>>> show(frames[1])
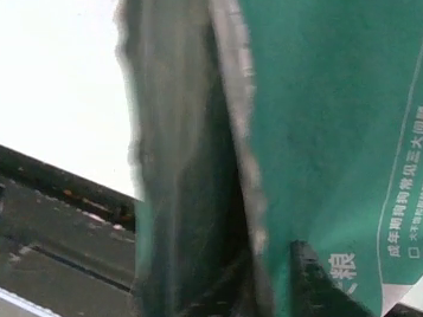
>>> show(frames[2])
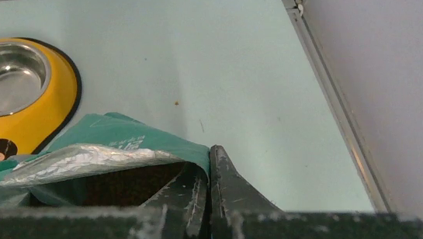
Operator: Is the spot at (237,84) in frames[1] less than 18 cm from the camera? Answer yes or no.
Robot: yes
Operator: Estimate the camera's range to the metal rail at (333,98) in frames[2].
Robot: It's 65.9 cm away.
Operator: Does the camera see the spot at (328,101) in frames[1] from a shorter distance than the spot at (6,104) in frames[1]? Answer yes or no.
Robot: yes
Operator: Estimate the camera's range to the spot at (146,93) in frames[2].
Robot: It's 57.5 cm away.
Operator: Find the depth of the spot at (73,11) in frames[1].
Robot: Roughly 50.9 cm.
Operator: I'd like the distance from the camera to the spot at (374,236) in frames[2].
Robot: Approximately 3.4 cm.
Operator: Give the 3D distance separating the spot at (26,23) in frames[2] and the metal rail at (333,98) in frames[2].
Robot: Just about 59.6 cm.
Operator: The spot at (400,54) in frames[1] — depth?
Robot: About 14.1 cm from the camera.
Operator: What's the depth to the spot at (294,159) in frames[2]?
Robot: It's about 56.4 cm away.
